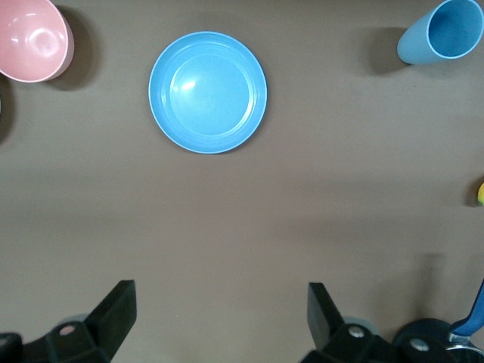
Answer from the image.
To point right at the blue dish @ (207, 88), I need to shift 2 in to the left and 7 in up.
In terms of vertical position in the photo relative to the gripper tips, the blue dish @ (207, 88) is further up.
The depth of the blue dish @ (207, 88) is 20 in.
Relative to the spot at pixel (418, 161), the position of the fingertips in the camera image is lower.
